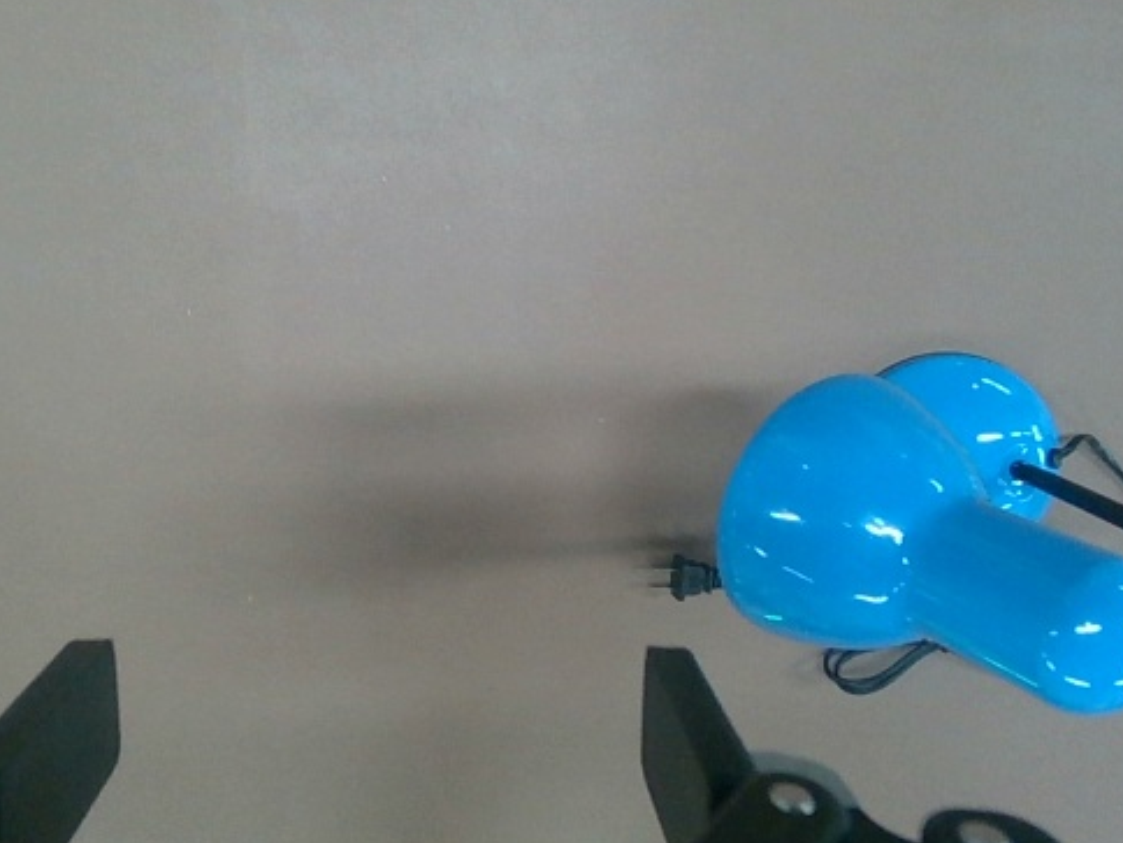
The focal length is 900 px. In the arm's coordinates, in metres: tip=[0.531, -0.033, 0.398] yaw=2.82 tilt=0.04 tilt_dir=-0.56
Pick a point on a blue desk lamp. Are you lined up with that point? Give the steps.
Blue desk lamp: at (889, 498)
Where the gripper would land: (452, 368)
Gap right in the picture ≈ 0.164 m
Gap up in the picture ≈ -0.016 m
Picture right, in the arm's axes = (cos(yaw), sin(yaw)) = (cos(2.82), sin(2.82)) = (-0.949, 0.316)
Picture up, in the arm's axes = (-sin(yaw), cos(yaw)) = (-0.316, -0.949)
Move = gap right × picture right + gap up × picture up = 0.164 × (-0.949, 0.316) + (-0.016) × (-0.316, -0.949) = (-0.151, 0.067) m
Target = tip + move = (0.531, -0.033) + (-0.151, 0.067) = (0.380, 0.034) m
Length of the move = √((-0.151)² + 0.067²) = 0.165 m
Lined up (within 0.02 m)? 0.165 ≥ 0.02, so no
